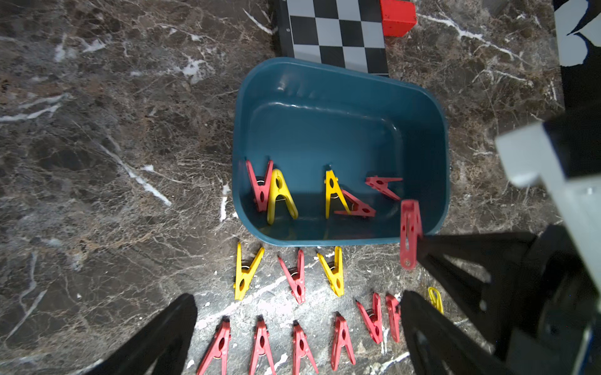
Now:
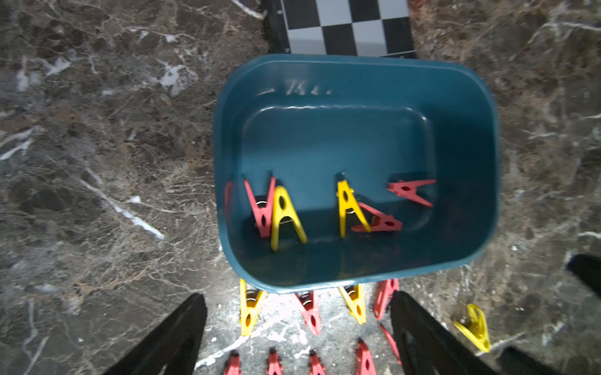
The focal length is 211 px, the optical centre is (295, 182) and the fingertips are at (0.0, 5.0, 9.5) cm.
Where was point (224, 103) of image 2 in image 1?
[244, 92]
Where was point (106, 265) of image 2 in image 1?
[114, 225]
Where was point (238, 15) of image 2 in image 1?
[252, 28]
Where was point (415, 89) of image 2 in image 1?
[389, 103]
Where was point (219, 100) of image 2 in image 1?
[240, 89]
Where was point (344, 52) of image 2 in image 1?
[336, 68]
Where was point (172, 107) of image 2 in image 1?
[190, 93]
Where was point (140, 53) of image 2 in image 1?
[168, 45]
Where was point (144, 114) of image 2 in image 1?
[165, 95]
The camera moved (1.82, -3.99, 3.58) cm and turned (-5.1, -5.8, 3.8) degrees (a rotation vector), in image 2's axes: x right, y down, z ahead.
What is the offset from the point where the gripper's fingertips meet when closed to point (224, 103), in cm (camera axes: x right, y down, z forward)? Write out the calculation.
In image 1: (244, 92)
Lens distortion: small
Without the rotation = (244, 92) rotated by (5.1, 5.8, -3.8) degrees = (258, 74)
Parallax in x = 258 - 224 = 34 px
Pixels from centre = 258 - 295 = -37 px
Depth = (focal length * move right - pixels from centre * move ahead) / parallax = (211 * 1.82 - (-37) * 3.58) / 34 = (384.02 - (-132.46)) / 34 = 516.48 / 34 = 15.2 cm
Right of the camera ≈ -5.1 cm
Down from the camera ≈ -5.3 cm
Offset = (right, down, depth) - fingertips = (-5.1, -5.3, 15.2) - (0.0, 5.0, 9.5) = (-5.1, -10.3, 5.7) cm
Between the fingers? no
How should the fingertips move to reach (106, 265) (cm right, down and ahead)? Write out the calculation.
In image 1: (114, 225)
Lens distortion: small
Without the rotation = (114, 225) rotated by (5.1, 5.8, -3.8) degrees = (153, 213)
Parallax in y = 213 - 265 = -52 px
Pixels from centre = 213 - 182 = 31 px
Depth = (focal length * move down - pixels from centre * move ahead) / parallax = (211 * (-3.99) - 31 * 3.58) / (-52) = (-841.89 - 110.98) / (-52) = -952.87 / (-52) = 18.3 cm
Right of the camera ≈ -16.4 cm
Down from the camera ≈ 6.8 cm
Offset = (right, down, depth) - fingertips = (-16.4, 6.8, 18.3) - (0.0, 5.0, 9.5) = (-16.4, 1.8, 8.8) cm
Between the fingers? no
